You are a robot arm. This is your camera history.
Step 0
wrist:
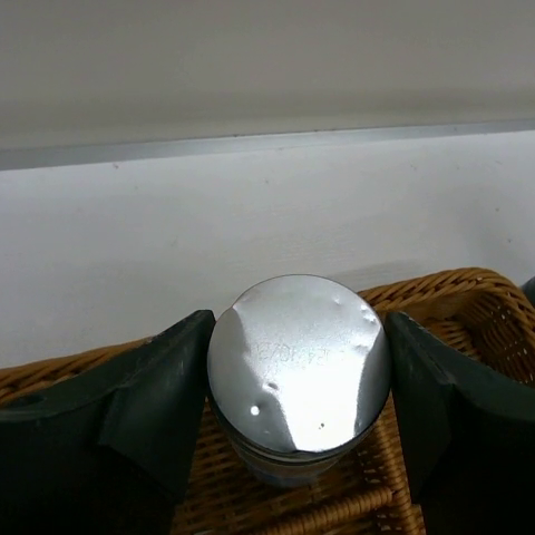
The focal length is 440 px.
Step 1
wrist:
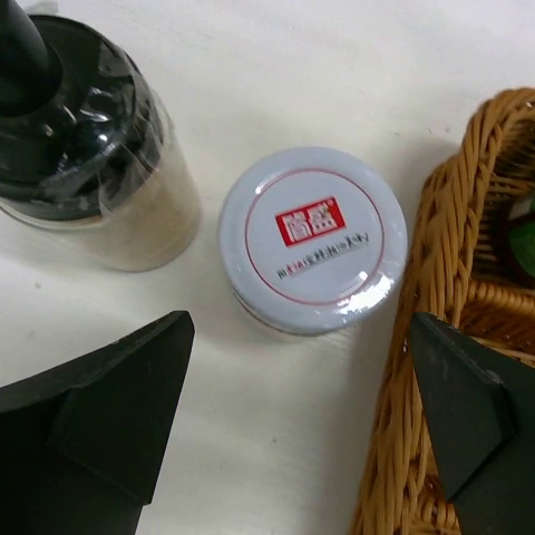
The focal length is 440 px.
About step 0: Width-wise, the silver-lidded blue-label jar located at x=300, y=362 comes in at 5.9 centimetres.
